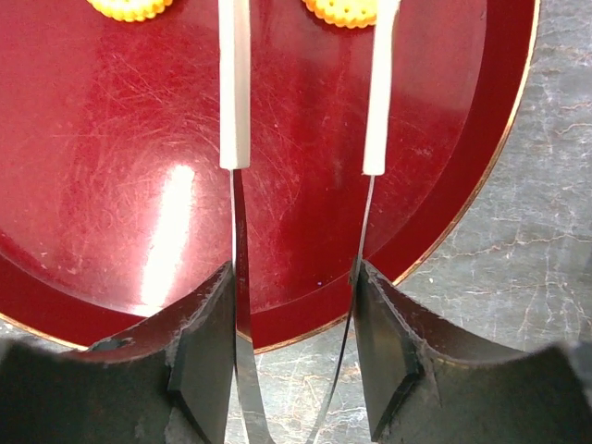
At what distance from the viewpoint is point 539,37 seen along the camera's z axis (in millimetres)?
180

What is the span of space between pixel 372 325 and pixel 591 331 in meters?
0.162

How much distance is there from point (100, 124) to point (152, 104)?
0.026 metres

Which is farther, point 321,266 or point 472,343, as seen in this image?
point 321,266

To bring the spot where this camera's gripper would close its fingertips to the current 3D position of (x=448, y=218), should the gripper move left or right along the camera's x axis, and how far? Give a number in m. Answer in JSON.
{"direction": "right", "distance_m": 0.064}

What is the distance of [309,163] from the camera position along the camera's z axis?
0.617 feet

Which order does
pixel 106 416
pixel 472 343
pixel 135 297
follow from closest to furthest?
pixel 106 416 → pixel 472 343 → pixel 135 297

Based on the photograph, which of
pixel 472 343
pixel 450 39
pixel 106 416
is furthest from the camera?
pixel 450 39

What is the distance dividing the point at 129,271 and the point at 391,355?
151 millimetres

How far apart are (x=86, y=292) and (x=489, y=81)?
0.214 metres

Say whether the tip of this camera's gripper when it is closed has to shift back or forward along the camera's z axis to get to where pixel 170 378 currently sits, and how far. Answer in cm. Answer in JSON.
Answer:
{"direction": "back", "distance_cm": 8.2}

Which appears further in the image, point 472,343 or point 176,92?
point 176,92

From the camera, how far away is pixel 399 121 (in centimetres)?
18.4

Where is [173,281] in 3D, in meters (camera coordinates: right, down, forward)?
(-0.060, 0.029, 0.198)

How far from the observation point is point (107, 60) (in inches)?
7.20

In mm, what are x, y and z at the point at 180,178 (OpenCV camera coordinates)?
(-54, -21, 191)

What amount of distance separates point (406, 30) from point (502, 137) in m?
0.064

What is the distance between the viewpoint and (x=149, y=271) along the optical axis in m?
0.197

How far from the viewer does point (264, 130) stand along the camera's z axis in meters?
0.186

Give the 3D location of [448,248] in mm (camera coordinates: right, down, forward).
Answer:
(75, 13, 196)

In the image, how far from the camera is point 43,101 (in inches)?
7.34

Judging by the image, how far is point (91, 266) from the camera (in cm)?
19.8

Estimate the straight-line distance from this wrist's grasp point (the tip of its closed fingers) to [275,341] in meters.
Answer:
0.047

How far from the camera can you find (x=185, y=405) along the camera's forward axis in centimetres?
7.5

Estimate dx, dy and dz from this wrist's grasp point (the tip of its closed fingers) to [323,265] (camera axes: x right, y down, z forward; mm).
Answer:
(13, 4, 45)

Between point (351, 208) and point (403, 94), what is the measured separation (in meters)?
0.057
